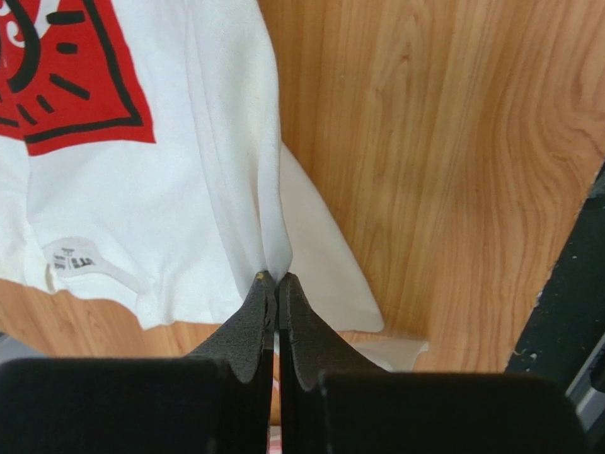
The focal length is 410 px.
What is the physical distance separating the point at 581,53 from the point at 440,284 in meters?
0.120

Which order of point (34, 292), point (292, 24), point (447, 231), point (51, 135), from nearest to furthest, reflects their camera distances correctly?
point (292, 24)
point (447, 231)
point (51, 135)
point (34, 292)

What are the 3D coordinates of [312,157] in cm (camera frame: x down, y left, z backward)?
(-3.6, -0.5, -21.3)

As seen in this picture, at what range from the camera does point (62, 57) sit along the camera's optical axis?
0.794 feet

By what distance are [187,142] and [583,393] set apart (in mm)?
255

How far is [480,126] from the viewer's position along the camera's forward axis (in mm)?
172

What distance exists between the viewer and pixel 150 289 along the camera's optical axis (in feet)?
1.059

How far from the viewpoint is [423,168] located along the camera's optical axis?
0.191 meters

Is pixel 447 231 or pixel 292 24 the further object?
pixel 447 231

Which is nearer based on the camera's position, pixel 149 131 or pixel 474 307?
pixel 474 307

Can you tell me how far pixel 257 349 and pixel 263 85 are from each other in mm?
96

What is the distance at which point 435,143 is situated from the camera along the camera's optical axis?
184 millimetres

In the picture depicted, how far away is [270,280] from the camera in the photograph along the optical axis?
0.130 m

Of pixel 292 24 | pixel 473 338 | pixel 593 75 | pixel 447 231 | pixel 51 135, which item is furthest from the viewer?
pixel 51 135

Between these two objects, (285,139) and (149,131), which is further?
(149,131)

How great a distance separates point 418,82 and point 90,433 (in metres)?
0.175

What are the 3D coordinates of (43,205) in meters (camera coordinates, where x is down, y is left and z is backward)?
(-0.018, 0.209, -0.316)

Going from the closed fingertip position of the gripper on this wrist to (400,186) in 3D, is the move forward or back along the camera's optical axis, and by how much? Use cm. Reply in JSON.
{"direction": "forward", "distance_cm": 5.2}

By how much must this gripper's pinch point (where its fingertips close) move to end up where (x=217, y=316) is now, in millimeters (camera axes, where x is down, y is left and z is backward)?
(46, 55, -151)

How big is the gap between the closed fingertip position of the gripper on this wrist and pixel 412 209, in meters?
0.089

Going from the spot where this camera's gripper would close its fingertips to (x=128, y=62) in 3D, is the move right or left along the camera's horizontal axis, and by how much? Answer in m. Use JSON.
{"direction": "left", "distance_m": 0.089}

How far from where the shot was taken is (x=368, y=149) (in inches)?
7.78

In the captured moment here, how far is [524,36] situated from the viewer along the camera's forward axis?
5.92 inches

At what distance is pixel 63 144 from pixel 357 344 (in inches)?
9.57

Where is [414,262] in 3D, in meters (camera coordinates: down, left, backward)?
(0.019, -0.060, -0.221)

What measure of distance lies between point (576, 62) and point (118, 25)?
21.3 centimetres

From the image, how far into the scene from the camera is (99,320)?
1.395ft
